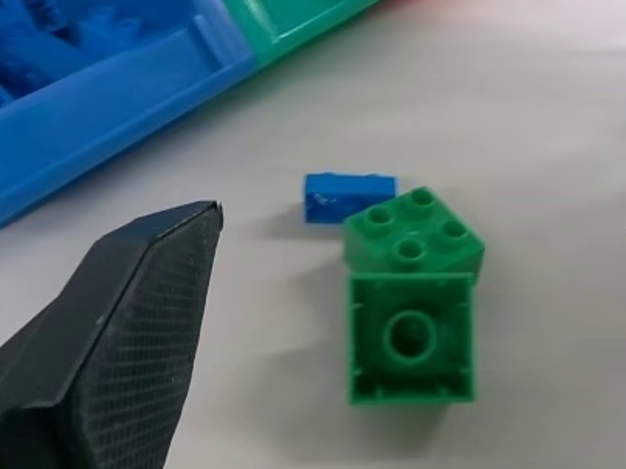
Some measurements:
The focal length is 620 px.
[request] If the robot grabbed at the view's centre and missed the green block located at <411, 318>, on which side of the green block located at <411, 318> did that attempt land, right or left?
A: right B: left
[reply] B
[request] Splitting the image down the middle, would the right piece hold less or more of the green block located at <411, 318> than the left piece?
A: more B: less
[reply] A
